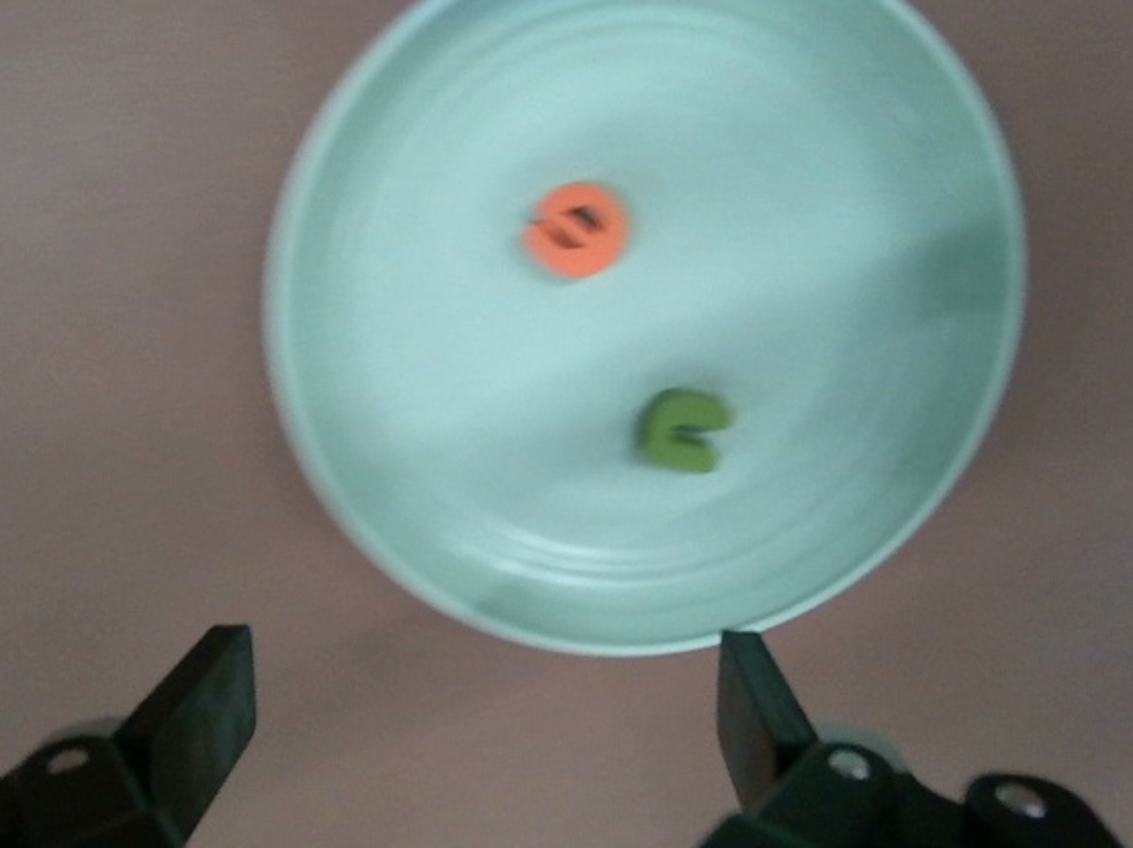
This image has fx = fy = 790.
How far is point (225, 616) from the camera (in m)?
0.257
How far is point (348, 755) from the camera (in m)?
0.276
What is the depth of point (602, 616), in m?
0.244
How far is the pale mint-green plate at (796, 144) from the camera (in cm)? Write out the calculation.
Physical size ~ 19.9 cm
Edge pixels: (266, 286), (1023, 286)
Size in pixels = 1023 - 266 = 757 px
Distance from the camera = focal length * physical size / size in pixels = 790 * 19.9 / 757 = 20.8 cm
